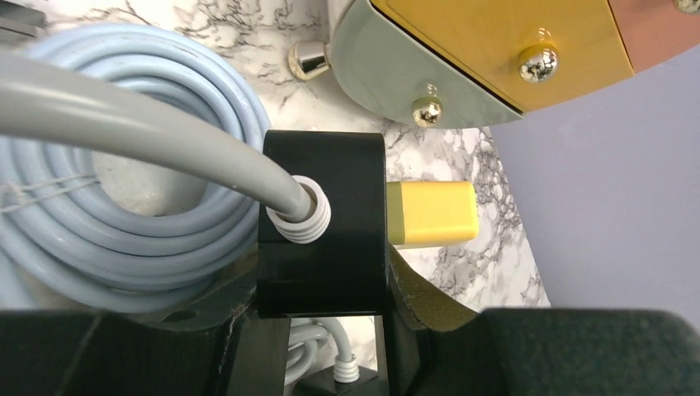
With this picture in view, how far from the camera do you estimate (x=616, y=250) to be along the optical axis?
0.527 meters

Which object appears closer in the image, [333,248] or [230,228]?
[333,248]

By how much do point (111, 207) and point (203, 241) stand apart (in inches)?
1.42

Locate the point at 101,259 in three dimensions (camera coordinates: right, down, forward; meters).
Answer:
(-0.087, 0.020, 0.122)

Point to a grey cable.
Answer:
(165,140)

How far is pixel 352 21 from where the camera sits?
0.178 m

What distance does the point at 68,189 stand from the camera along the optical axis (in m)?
0.115

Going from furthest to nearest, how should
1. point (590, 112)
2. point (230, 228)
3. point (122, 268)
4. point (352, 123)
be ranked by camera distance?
point (590, 112)
point (352, 123)
point (230, 228)
point (122, 268)

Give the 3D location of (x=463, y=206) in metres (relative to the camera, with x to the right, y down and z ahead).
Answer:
(0.046, 0.002, 0.150)

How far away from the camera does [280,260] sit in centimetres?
9.5

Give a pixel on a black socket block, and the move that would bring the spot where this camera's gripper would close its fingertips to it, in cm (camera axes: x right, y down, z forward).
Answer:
[351, 223], offset (0.7, -1.3, -5.2)

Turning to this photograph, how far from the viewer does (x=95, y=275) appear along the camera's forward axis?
0.125m

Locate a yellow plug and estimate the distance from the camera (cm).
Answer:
(432, 213), 14.7 cm

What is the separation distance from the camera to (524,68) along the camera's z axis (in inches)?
8.48

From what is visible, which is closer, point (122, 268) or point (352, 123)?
point (122, 268)

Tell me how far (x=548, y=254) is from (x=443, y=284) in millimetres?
328

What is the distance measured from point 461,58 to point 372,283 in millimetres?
173

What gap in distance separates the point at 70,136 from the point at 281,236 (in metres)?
0.060

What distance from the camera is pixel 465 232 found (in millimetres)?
149

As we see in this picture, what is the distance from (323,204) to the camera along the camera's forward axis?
90 mm
